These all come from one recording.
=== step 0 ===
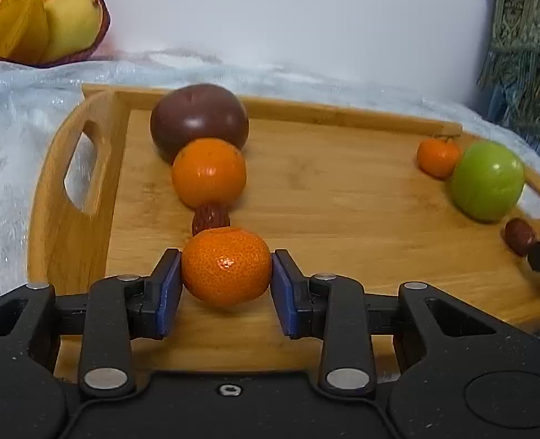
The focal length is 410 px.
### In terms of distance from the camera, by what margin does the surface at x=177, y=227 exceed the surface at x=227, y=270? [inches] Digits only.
3.2

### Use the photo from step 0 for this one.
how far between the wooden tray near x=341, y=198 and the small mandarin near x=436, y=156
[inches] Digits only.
4.1

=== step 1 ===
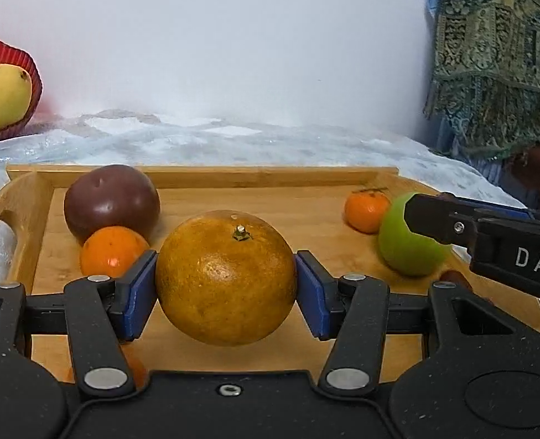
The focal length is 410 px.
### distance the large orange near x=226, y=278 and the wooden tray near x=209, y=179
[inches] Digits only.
9.7

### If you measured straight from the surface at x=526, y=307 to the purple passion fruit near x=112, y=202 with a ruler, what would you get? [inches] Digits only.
11.7

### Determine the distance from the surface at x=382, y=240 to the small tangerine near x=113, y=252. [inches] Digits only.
7.4

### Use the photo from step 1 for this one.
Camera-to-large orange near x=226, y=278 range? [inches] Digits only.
5.1

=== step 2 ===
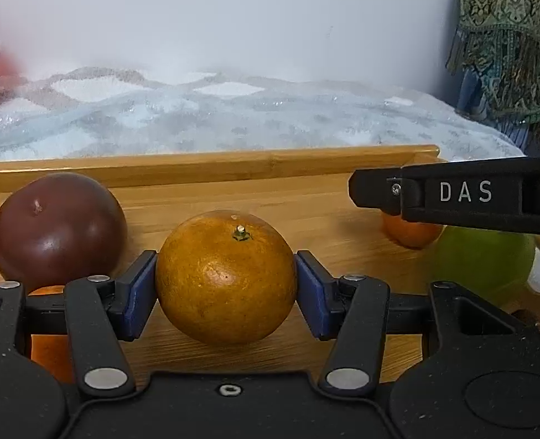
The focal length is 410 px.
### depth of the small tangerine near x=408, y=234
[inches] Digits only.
9.5

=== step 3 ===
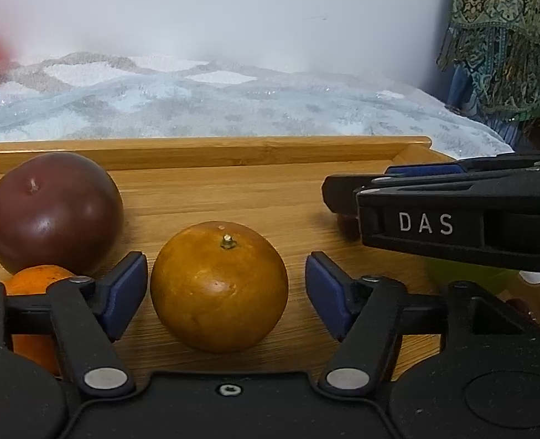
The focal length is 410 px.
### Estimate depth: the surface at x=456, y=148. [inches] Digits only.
16.8

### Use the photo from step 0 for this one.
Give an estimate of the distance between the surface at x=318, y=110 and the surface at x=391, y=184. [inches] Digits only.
4.1

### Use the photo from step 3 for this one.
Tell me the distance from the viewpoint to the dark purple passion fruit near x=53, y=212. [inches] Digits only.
6.0

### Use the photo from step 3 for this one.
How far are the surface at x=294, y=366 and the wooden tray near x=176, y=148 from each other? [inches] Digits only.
6.1

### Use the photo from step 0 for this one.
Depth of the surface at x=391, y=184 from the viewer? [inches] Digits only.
12.2

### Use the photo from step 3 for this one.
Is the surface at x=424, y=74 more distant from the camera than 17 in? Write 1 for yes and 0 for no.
1

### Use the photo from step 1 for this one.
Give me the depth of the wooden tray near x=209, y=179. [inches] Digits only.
14.4

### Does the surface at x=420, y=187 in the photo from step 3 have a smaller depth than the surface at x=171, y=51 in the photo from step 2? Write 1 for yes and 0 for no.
1

